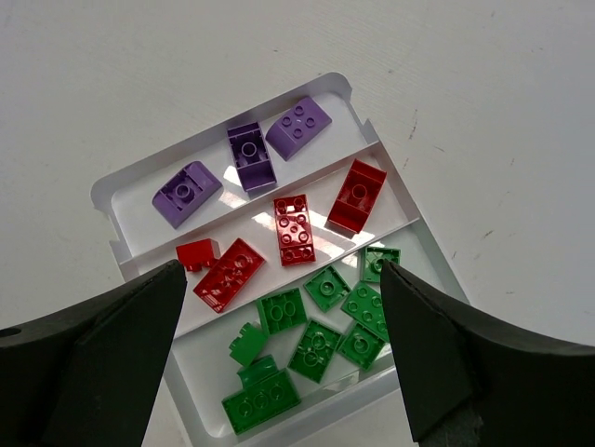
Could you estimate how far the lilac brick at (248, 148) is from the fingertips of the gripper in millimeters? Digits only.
208
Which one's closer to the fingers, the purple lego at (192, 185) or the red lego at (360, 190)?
red lego
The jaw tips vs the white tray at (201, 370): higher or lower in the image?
higher
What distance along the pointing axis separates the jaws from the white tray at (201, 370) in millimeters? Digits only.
30
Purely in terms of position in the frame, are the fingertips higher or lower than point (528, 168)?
lower
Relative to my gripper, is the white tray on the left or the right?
left
